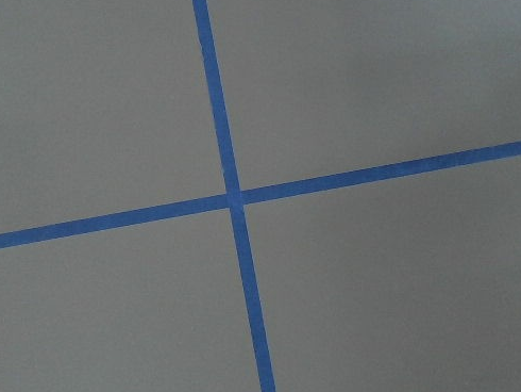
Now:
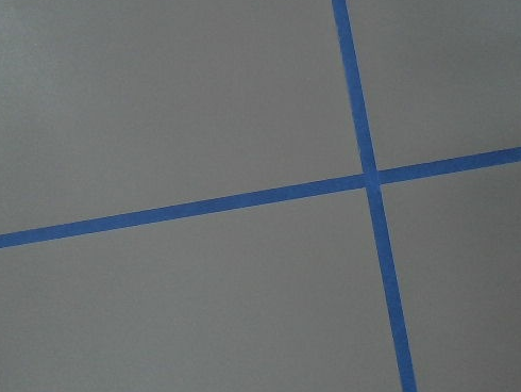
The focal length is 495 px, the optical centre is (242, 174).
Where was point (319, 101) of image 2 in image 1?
[182, 120]
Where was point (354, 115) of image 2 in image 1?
[217, 135]
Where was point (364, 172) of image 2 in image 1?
[227, 192]
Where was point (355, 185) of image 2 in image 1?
[219, 206]
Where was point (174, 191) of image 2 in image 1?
[30, 213]
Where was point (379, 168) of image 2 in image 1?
[241, 188]
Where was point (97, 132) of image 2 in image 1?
out of view
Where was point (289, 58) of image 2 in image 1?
[152, 75]
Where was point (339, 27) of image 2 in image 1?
[203, 45]
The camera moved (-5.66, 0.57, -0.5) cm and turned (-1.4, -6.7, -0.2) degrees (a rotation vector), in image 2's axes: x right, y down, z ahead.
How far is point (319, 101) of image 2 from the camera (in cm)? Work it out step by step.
Same point in image 1: (182, 120)
Lens distortion: small
Corrected for the turn = (182, 120) rotated by (1.4, 6.7, 0.2) degrees = (240, 108)
Parallax in x = 240 − 319 = -79 px
Pixels from centre = 240 − 242 = -2 px
Depth = (focal length × move right − pixels from centre × move ahead) / parallax = (495 × (-5.66) − (-2) × (-0.5)) / (-79) = (-2801.7 − 1) / (-79) = -2802.7 / (-79) = 35.5 cm
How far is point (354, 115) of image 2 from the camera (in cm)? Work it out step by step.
Same point in image 1: (217, 135)
Lens distortion: small
Corrected for the turn = (217, 135) rotated by (1.4, 6.7, 0.2) degrees = (275, 123)
Parallax in x = 275 − 354 = -79 px
Pixels from centre = 275 − 242 = 33 px
Depth = (focal length × move right − pixels from centre × move ahead) / parallax = (495 × (-5.66) − 33 × (-0.5)) / (-79) = (-2801.7 − (-16.5)) / (-79) = -2785.2 / (-79) = 35.3 cm
